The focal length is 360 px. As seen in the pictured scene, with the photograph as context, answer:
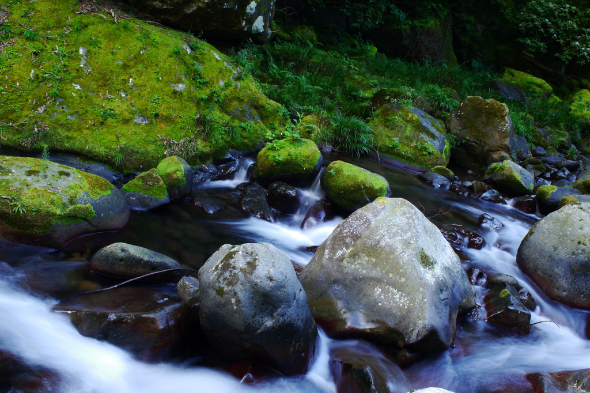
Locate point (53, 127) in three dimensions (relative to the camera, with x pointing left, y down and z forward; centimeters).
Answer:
(384, -109, 572)

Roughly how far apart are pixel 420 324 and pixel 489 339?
123 centimetres

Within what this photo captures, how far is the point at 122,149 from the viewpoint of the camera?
19.5 ft

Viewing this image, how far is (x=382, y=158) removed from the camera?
30.4ft

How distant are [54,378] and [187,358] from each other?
3.17 feet

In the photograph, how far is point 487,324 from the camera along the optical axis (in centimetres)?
398

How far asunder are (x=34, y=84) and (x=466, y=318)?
716 cm

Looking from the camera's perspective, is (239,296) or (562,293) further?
(562,293)

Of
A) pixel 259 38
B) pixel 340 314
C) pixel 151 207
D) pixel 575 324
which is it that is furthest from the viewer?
pixel 259 38

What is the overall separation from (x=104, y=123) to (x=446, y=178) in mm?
7250

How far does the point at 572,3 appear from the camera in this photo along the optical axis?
16.6 meters

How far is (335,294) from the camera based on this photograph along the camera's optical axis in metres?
3.64

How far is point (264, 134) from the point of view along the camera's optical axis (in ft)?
24.9

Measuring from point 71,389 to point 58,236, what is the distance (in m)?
2.06

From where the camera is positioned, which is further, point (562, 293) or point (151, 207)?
point (151, 207)

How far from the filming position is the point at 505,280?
4.60 meters

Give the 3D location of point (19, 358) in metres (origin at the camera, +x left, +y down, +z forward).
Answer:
(2.05, 1.21, 2.69)

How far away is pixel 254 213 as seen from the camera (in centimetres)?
573

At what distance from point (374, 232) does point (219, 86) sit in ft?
17.2

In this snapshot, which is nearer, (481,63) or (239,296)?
(239,296)

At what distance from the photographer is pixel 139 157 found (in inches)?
238

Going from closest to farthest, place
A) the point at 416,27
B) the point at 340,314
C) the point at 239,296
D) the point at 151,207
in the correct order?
the point at 239,296 < the point at 340,314 < the point at 151,207 < the point at 416,27

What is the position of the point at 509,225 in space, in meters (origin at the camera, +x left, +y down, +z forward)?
(-3.87, 0.52, 6.49)
